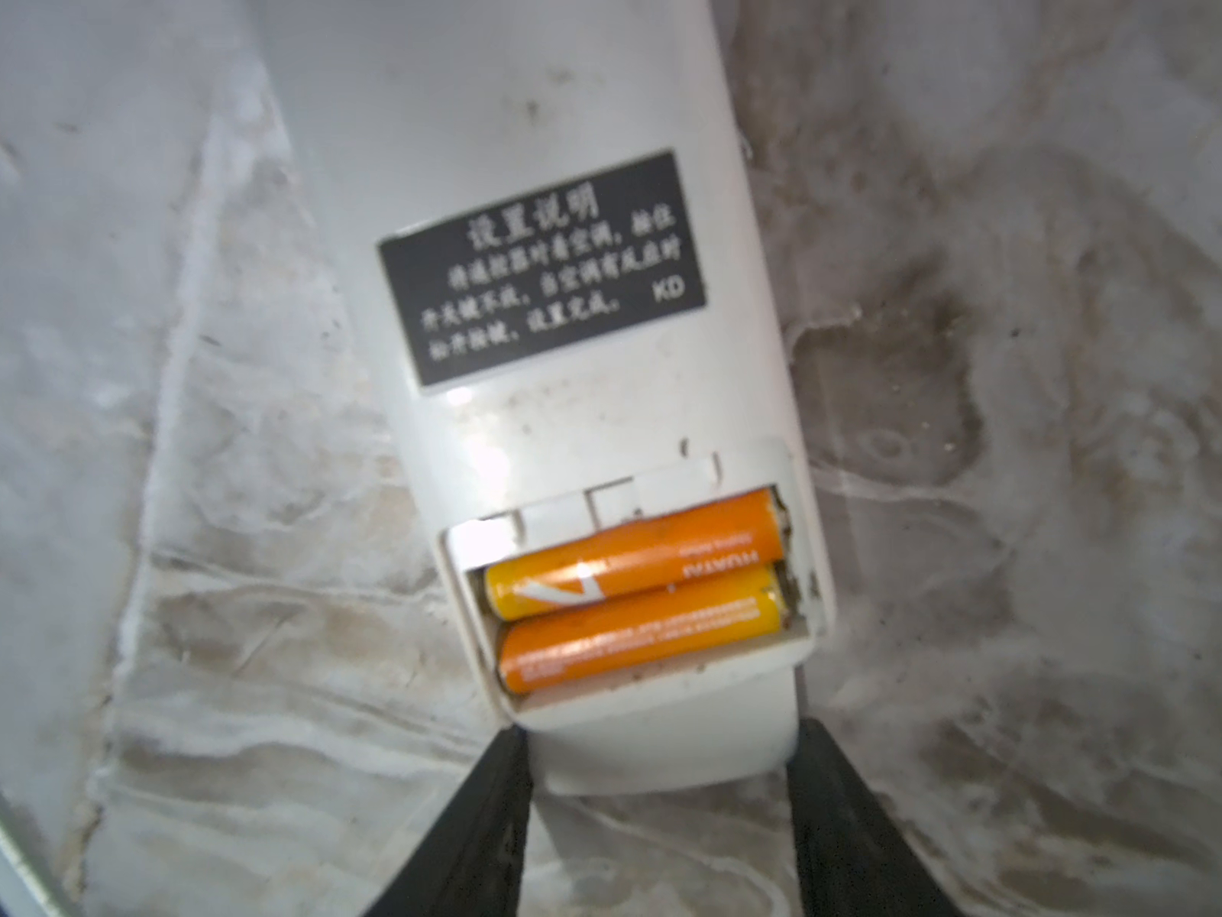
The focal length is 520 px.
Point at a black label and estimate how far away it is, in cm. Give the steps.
Pixel: (544, 270)
Edges: (399, 318), (690, 226)
Span in pixels = sqrt((690 - 399)^2 + (318 - 226)^2) = 305 px
Physical span: about 3.7 cm
Depth = focal length * physical span / span in pixels = 520 * 3.7 / 305 = 6.3 cm
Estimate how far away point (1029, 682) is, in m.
0.095
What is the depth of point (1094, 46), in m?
0.075
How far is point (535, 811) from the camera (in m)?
0.081
